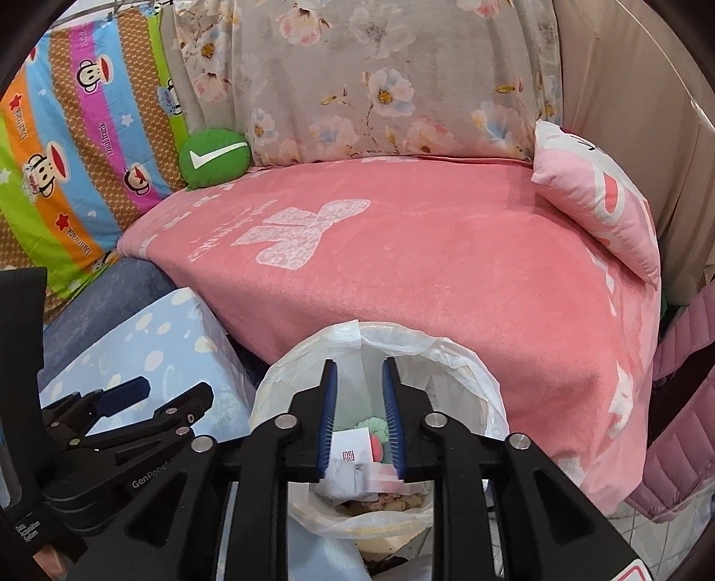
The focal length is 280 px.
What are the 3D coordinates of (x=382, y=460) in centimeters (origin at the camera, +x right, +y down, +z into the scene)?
(3.5, 24.0, 36.7)

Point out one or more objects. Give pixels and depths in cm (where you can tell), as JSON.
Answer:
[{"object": "white plastic bag", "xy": [452, 358], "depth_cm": 28.8}, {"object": "green wad", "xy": [373, 423]}]

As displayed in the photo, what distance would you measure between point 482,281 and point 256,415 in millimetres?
320

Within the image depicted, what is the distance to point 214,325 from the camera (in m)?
0.497

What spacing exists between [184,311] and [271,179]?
2.045ft

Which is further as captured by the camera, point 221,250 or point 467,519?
point 221,250

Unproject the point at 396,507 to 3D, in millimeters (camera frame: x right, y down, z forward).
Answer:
(49, 270, 286)

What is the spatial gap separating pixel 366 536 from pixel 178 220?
97.4cm

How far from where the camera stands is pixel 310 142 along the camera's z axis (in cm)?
94.4

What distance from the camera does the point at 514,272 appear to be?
341mm

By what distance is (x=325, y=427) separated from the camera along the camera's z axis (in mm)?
80

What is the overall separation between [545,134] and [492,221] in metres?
0.340

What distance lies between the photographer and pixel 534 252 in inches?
14.33

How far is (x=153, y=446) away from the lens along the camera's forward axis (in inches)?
3.02

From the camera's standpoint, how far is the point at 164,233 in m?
0.690

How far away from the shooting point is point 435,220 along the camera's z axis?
47.5cm

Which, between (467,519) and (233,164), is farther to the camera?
(233,164)

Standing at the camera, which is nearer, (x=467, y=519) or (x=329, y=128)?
(x=467, y=519)
